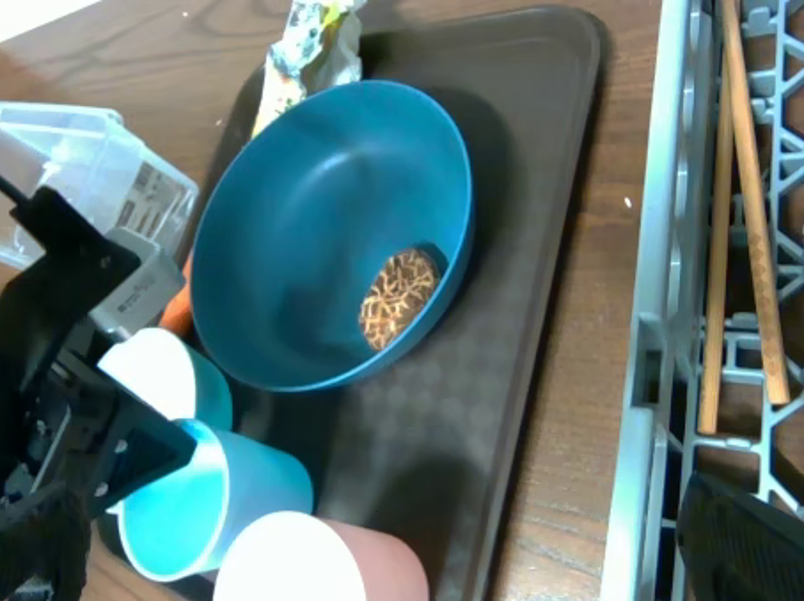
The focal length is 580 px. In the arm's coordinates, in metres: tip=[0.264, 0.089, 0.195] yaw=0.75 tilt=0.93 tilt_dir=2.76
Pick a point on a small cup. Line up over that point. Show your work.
Small cup: pixel (323, 577)
Where the gripper would land: (611, 542)
Error right in the picture: about -0.096 m
Error up in the picture: about -0.014 m
Picture right, in the arm's axes = (cos(yaw), sin(yaw)) = (cos(0.75), sin(0.75)) = (0.732, 0.682)
Picture up, in the arm's axes = (-sin(yaw), cos(yaw)) = (-0.682, 0.732)
Move = error right * picture right + error up * picture up = -0.096 * (0.732, 0.682) + (-0.014) * (-0.682, 0.732) = (-0.061, -0.076) m
Target = tip + move = (0.264, 0.089) + (-0.061, -0.076) = (0.203, 0.013) m
Length of the move = sqrt((-0.061)^2 + (-0.076)^2) = 0.097 m
Already lined up (within 0.02 m)? 0.097 >= 0.02, so no
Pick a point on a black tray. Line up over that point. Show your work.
Black tray: pixel (402, 440)
Where the gripper would land: (611, 542)
Error right in the picture: about -0.106 m
Error up in the picture: about 0.054 m
Picture right, in the arm's axes = (cos(yaw), sin(yaw)) = (cos(0.75), sin(0.75)) = (0.732, 0.682)
Picture up, in the arm's axes = (-sin(yaw), cos(yaw)) = (-0.682, 0.732)
Move = error right * picture right + error up * picture up = -0.106 * (0.732, 0.682) + 0.054 * (-0.682, 0.732) = (-0.114, -0.033) m
Target = tip + move = (0.264, 0.089) + (-0.114, -0.033) = (0.150, 0.056) m
Length of the move = sqrt((-0.114)^2 + (-0.033)^2) = 0.119 m
Already lined up (within 0.02 m)? 0.119 >= 0.02, so no
